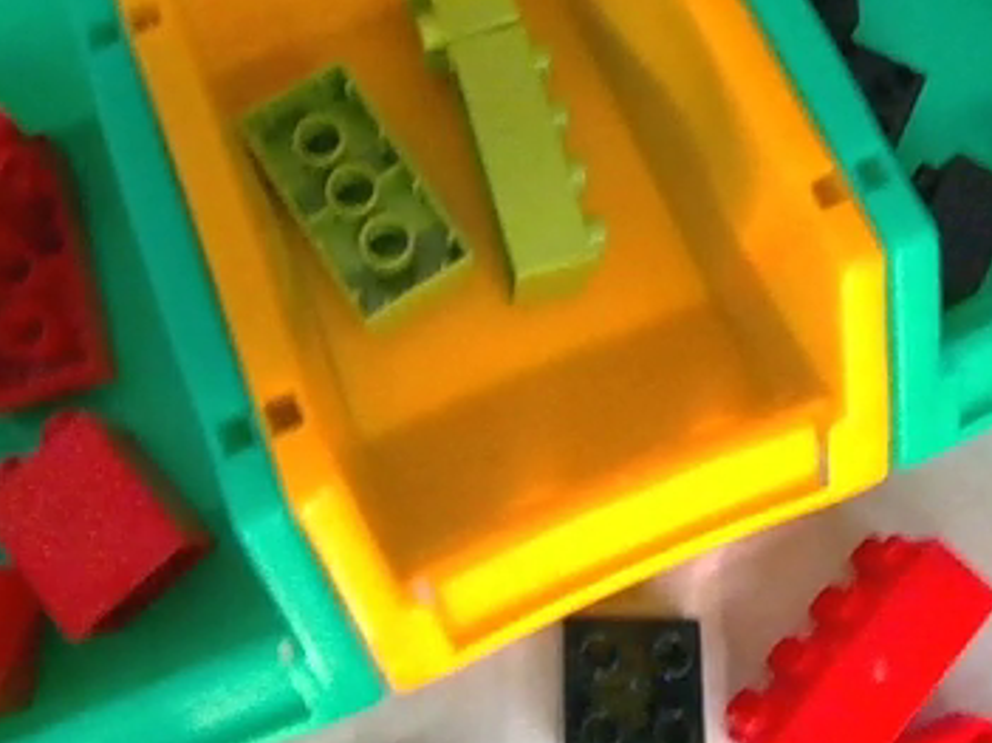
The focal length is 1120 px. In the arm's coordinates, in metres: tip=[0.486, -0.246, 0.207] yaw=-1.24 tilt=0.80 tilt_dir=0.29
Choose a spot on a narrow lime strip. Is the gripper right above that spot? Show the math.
Narrow lime strip: at (507, 117)
Going straight down, the gripper lands at: (452, 629)
Gap right in the image: about 0.012 m
Gap up in the image: about 0.118 m
Image right, in the arm's axes = (cos(yaw), sin(yaw)) = (cos(-1.24), sin(-1.24)) = (0.325, -0.946)
Image up, in the arm's axes = (-sin(yaw), cos(yaw)) = (0.946, 0.325)
Move = gap right * image right + gap up * image up = 0.012 * (0.325, -0.946) + 0.118 * (0.946, 0.325) = (0.116, 0.027) m
Goal = tip + move = (0.486, -0.246) + (0.116, 0.027) = (0.602, -0.219) m
Distance to move = sqrt(0.116^2 + 0.027^2) = 0.119 m
Lined up (within 0.02 m)? 0.119 >= 0.02, so no
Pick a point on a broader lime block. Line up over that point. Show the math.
Broader lime block: at (357, 187)
Going straight down, the gripper lands at: (452, 629)
Gap right in the image: about -0.025 m
Gap up in the image: about 0.106 m
Image right, in the arm's axes = (cos(yaw), sin(yaw)) = (cos(-1.24), sin(-1.24)) = (0.325, -0.946)
Image up, in the arm's axes = (-sin(yaw), cos(yaw)) = (0.946, 0.325)
Move = gap right * image right + gap up * image up = -0.025 * (0.325, -0.946) + 0.106 * (0.946, 0.325) = (0.092, 0.058) m
Goal = tip + move = (0.486, -0.246) + (0.092, 0.058) = (0.578, -0.188) m
Distance to move = sqrt(0.092^2 + 0.058^2) = 0.109 m
Lined up to begin with (within 0.02 m)? 0.109 >= 0.02, so no
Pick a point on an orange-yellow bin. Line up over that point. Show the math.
Orange-yellow bin: at (691, 357)
Going straight down, the gripper lands at: (452, 629)
Gap right in the image: about 0.061 m
Gap up in the image: about 0.066 m
Image right, in the arm's axes = (cos(yaw), sin(yaw)) = (cos(-1.24), sin(-1.24)) = (0.325, -0.946)
Image up, in the arm's axes = (-sin(yaw), cos(yaw)) = (0.946, 0.325)
Move = gap right * image right + gap up * image up = 0.061 * (0.325, -0.946) + 0.066 * (0.946, 0.325) = (0.082, -0.036) m
Goal = tip + move = (0.486, -0.246) + (0.082, -0.036) = (0.568, -0.282) m
Distance to move = sqrt(0.082^2 + (-0.036)^2) = 0.090 m
Lined up to begin with (within 0.02 m)? 0.090 >= 0.02, so no
